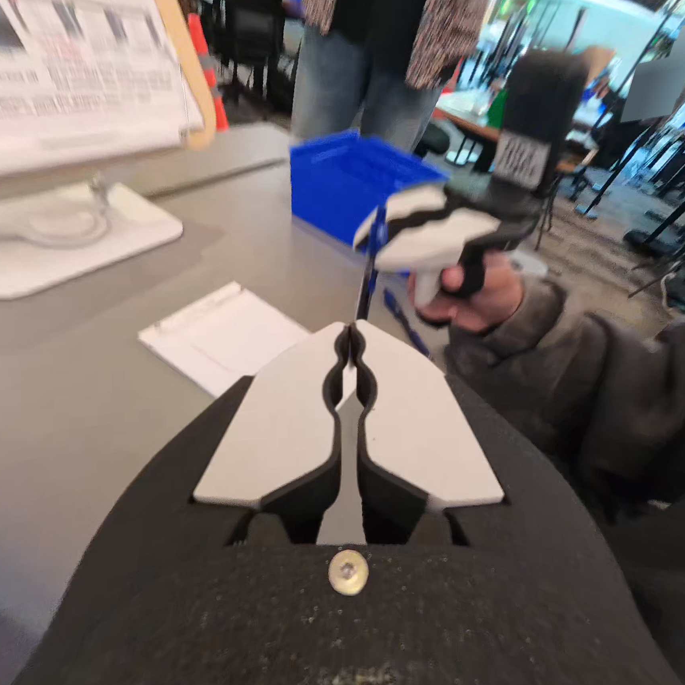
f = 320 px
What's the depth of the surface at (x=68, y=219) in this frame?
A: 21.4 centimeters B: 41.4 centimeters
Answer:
B: 41.4 centimeters
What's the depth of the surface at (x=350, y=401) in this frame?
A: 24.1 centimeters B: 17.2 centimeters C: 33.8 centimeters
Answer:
C: 33.8 centimeters
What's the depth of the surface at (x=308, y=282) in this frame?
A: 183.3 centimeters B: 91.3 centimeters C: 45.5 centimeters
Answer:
C: 45.5 centimeters
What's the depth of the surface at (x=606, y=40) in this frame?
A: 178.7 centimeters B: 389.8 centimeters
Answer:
B: 389.8 centimeters
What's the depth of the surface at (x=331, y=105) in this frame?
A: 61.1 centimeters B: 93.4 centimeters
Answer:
B: 93.4 centimeters
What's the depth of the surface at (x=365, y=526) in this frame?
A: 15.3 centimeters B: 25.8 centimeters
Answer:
B: 25.8 centimeters
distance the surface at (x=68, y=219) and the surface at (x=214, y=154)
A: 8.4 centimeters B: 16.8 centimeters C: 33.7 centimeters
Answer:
C: 33.7 centimeters
